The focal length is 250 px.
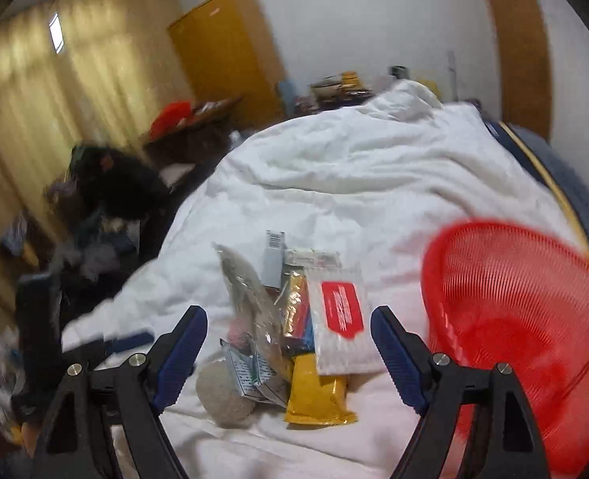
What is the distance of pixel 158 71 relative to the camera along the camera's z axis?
166.3 centimetres

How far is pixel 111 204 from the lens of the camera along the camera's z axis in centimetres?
109.4

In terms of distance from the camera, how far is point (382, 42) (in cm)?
158.9

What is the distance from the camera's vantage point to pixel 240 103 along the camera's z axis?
2.014 m

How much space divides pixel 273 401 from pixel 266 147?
753 mm

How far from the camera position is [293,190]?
0.549 metres

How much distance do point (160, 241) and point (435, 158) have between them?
127.5cm

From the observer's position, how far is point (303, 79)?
216.6 cm

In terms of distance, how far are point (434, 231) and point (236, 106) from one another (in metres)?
2.179

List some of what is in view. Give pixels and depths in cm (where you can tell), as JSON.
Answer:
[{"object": "plush bag", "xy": [251, 301], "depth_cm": 23.1}, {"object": "red basket", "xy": [518, 325]}, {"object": "yellow packet", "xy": [319, 392], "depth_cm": 17.8}, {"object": "red label", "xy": [339, 317], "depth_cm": 22.6}, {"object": "yellow wardrobe", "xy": [227, 54], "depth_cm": 169.2}]

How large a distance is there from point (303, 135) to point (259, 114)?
65.35 inches

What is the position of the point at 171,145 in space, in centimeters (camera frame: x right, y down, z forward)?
(-108.2, -83.3, 185.2)

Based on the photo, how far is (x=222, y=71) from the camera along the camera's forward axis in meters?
1.842

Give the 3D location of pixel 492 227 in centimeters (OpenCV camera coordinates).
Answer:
(24.2, -1.5, 22.7)

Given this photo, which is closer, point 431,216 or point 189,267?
point 431,216

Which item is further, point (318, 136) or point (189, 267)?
point (318, 136)

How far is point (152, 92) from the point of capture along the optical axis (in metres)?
1.675

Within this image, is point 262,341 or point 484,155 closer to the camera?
point 262,341
